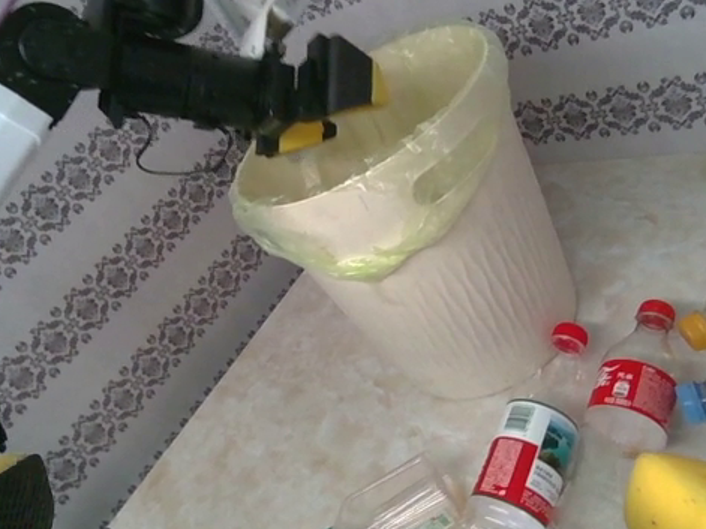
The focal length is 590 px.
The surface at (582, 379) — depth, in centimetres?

56.7 centimetres

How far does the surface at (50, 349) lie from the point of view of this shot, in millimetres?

771 millimetres

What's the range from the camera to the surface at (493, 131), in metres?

0.461 metres

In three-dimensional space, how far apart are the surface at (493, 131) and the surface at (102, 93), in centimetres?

29.3 centimetres

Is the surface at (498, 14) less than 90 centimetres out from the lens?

yes

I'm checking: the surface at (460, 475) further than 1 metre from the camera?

no

